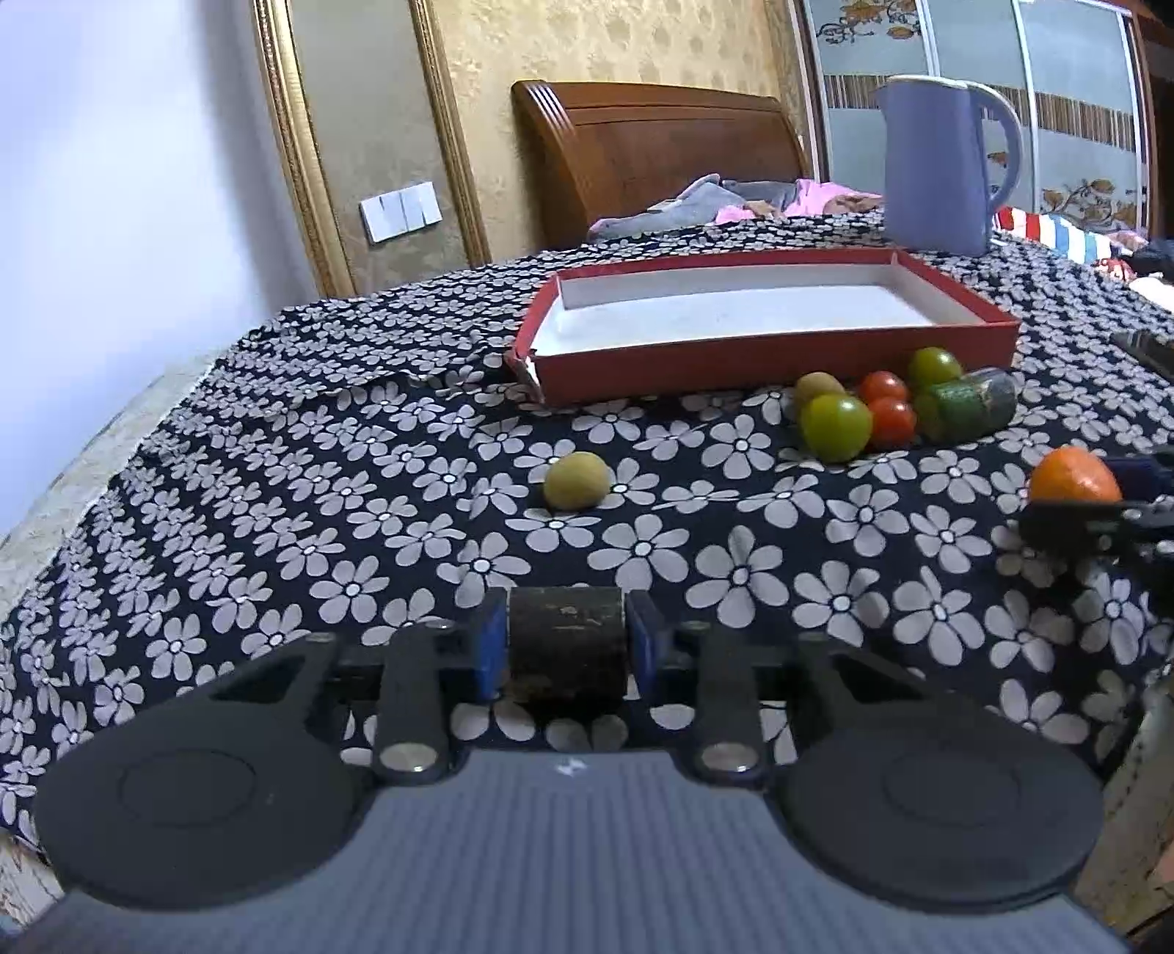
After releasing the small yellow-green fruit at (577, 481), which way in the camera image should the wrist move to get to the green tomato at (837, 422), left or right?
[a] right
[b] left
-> [a] right
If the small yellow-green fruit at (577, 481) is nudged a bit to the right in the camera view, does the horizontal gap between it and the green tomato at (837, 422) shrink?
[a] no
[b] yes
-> [b] yes
